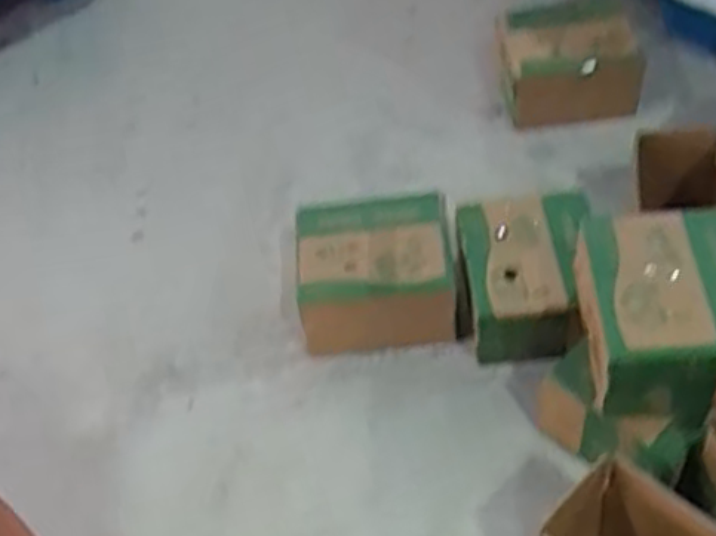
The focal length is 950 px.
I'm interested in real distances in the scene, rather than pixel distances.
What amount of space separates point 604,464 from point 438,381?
387 millimetres

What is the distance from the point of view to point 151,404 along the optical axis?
56.30 inches

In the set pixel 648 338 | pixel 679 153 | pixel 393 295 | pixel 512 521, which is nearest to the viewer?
pixel 648 338

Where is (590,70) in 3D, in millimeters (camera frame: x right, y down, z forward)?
(438, -372, 1768)

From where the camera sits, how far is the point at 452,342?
4.782 feet

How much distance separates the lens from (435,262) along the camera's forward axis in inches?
55.25

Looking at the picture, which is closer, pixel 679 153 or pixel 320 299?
pixel 320 299

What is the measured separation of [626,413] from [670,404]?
57 millimetres

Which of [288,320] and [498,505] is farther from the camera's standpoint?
[288,320]

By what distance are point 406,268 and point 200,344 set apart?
344 mm

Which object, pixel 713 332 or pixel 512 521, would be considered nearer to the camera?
pixel 713 332

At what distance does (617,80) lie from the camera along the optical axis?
1787 mm

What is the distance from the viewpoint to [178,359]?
4.791ft

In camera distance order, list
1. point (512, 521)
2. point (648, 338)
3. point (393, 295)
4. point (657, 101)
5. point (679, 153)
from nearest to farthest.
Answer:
1. point (648, 338)
2. point (512, 521)
3. point (393, 295)
4. point (679, 153)
5. point (657, 101)

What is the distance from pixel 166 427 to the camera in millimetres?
1413

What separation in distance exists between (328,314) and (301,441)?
19.3 centimetres

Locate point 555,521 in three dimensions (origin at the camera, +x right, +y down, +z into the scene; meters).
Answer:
(0.228, 0.295, 1.090)

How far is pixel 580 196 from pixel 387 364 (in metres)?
0.398

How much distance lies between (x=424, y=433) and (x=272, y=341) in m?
0.281

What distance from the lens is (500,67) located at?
1.785 metres

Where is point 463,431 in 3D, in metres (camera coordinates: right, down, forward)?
(0.156, 0.243, 1.399)

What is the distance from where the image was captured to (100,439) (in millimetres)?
1381

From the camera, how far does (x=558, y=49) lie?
1747 mm
